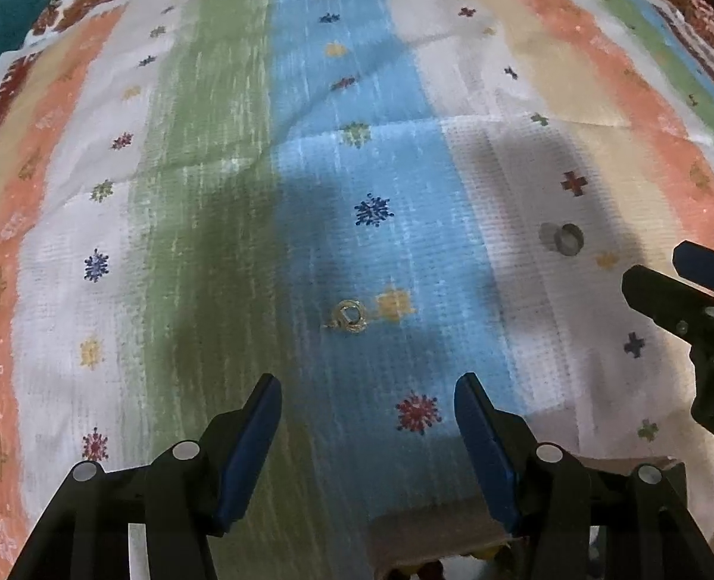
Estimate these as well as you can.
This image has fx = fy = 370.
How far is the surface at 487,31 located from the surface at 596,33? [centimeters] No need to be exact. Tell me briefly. Roughly 19 cm.
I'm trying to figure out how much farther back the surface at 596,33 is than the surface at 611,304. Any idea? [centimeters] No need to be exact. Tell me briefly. About 11 cm.
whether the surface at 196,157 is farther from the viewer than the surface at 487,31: no
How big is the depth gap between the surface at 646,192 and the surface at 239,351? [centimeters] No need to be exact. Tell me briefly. Around 3 cm deeper.
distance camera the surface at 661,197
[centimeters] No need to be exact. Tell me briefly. Somewhere near 22 cm.
